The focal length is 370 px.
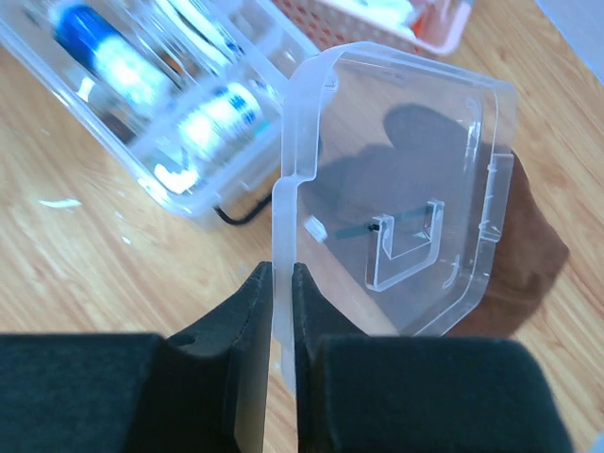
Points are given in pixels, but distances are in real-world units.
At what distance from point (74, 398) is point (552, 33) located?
611 mm

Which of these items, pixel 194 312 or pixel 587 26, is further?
pixel 587 26

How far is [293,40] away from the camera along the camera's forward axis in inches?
10.73

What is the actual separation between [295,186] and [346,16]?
10.56 inches

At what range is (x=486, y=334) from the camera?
366 millimetres

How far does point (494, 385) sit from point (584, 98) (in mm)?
574

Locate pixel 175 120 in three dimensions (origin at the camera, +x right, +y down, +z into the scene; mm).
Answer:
(-85, -71, 250)

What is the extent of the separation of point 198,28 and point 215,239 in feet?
0.62

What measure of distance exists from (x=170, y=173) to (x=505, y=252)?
32.9cm

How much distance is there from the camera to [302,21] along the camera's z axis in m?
0.37

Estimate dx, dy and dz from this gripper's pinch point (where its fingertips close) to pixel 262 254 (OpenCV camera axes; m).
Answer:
(-0.030, 0.011, 0.223)

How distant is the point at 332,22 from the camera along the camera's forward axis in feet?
1.16

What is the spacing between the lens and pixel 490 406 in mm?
31

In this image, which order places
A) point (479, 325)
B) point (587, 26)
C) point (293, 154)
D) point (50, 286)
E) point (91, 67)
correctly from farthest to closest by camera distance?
point (587, 26) → point (479, 325) → point (50, 286) → point (91, 67) → point (293, 154)

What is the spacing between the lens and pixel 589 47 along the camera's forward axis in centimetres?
45.4

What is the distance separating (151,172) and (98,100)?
0.07 meters

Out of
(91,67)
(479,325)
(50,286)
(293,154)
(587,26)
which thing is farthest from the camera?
(587,26)

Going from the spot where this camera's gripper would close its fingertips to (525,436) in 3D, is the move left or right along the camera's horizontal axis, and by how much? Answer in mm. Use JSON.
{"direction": "right", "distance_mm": 25}

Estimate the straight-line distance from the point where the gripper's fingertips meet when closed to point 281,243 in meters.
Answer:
0.01

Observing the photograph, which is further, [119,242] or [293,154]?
[119,242]

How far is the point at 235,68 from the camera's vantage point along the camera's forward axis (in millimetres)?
259

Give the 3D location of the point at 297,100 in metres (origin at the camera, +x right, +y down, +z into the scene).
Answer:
(-0.001, -0.046, 0.137)

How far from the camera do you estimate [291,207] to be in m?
0.14

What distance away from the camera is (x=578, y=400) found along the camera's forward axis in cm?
40.1

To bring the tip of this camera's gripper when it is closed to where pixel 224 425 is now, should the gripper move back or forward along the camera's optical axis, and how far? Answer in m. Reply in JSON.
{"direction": "back", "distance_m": 0.090}

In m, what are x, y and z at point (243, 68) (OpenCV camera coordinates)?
(-0.040, -0.111, 0.261)

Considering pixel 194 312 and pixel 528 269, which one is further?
pixel 528 269
